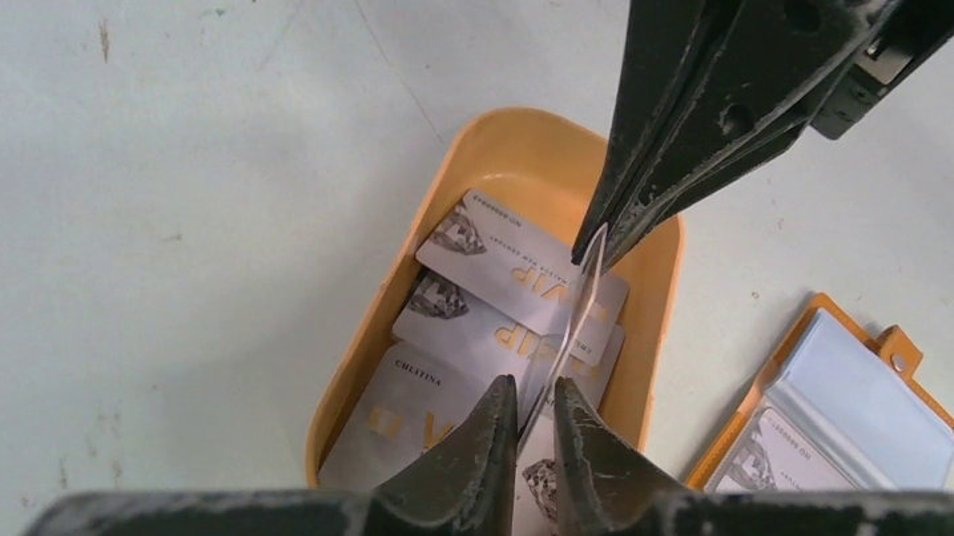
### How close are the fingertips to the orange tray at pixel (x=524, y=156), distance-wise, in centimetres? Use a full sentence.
The straight-line distance between the gripper tips and the orange tray at pixel (x=524, y=156) is 14.4 cm.

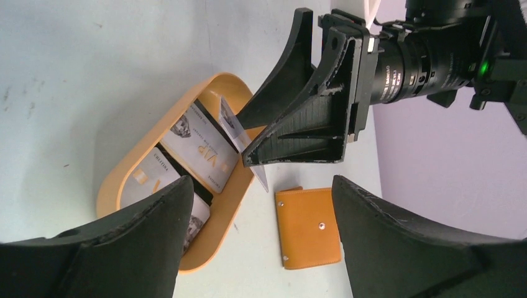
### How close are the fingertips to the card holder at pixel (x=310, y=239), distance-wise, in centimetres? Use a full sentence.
The straight-line distance between the gripper tips and the card holder at pixel (x=310, y=239) is 24.6 cm.

